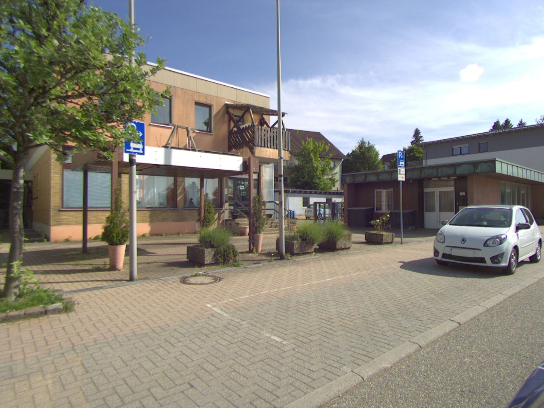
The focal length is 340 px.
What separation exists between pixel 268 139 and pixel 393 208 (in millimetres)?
10138

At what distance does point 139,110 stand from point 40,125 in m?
1.44

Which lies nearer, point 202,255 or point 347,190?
point 202,255

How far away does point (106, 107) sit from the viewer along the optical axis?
507cm

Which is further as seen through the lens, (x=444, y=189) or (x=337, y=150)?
(x=337, y=150)

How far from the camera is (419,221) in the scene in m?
19.6

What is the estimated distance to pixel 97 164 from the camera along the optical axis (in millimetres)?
8569

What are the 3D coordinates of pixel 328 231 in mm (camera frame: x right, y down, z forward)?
(1685, 775, 10070)

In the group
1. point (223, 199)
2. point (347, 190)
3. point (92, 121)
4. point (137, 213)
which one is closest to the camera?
point (92, 121)

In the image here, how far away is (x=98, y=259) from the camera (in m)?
8.74

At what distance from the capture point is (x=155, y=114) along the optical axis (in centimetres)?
550

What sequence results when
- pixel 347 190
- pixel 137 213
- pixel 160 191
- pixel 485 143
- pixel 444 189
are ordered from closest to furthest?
1. pixel 137 213
2. pixel 160 191
3. pixel 444 189
4. pixel 347 190
5. pixel 485 143

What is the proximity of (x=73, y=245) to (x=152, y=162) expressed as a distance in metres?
5.81

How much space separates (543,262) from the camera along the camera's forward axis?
27.4 feet

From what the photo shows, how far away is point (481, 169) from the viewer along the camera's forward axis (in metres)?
16.3

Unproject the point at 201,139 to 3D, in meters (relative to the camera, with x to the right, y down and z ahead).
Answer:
(-3.50, -3.10, 16.90)

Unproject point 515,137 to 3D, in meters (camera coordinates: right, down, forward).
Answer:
(25.57, -6.71, 34.97)

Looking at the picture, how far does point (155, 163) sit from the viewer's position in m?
8.30

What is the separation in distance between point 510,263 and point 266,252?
19.5 ft

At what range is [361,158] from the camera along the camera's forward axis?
78287 mm

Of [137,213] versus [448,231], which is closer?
[448,231]

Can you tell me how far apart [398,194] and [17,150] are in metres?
19.6

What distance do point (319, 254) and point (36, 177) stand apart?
604 inches
